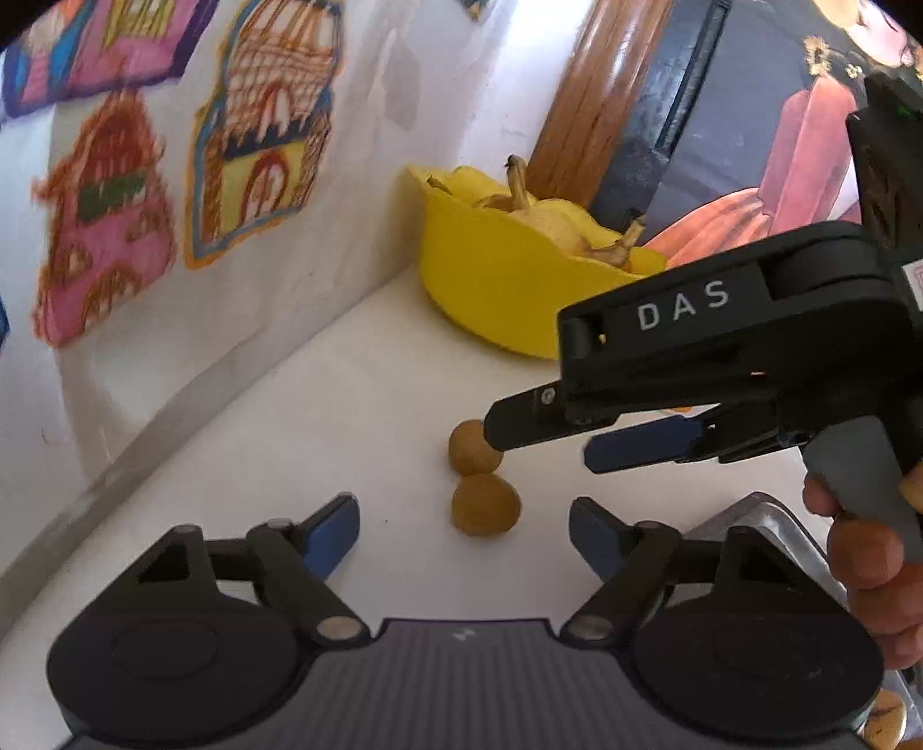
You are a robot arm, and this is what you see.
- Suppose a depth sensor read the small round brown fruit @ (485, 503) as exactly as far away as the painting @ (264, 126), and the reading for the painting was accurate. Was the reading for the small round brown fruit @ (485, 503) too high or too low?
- too low
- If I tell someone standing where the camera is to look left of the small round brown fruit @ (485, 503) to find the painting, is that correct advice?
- yes
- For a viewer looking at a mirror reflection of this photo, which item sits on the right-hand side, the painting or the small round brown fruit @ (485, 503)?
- the painting
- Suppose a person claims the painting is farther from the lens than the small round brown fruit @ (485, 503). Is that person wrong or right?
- wrong
